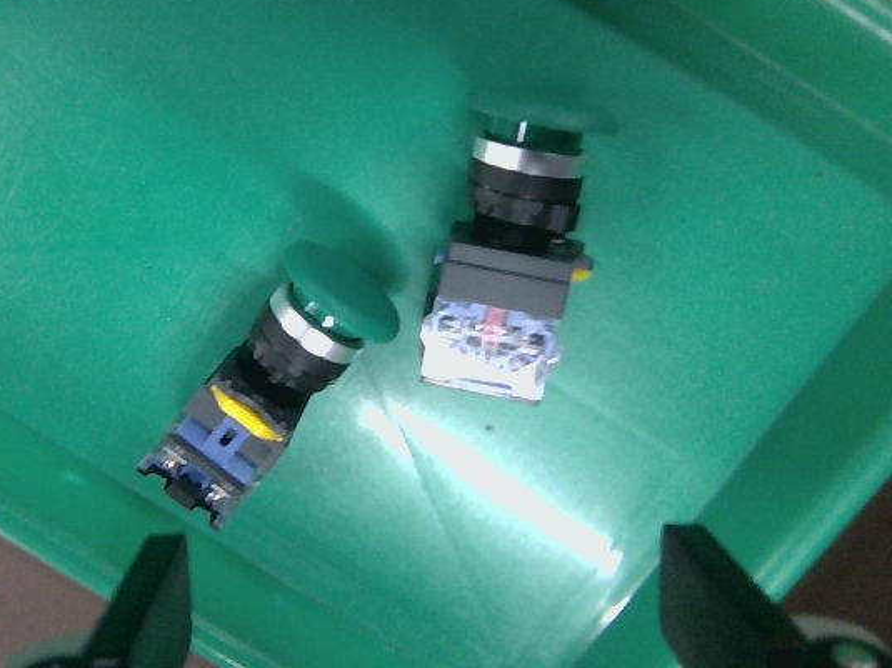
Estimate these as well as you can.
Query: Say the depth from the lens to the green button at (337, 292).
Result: Estimated at 204 millimeters.
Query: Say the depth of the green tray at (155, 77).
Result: Estimated at 224 millimeters.
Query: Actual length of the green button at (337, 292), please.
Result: Around 36 millimeters, longest side.
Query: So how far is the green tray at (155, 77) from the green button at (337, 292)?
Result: Approximately 84 millimeters.
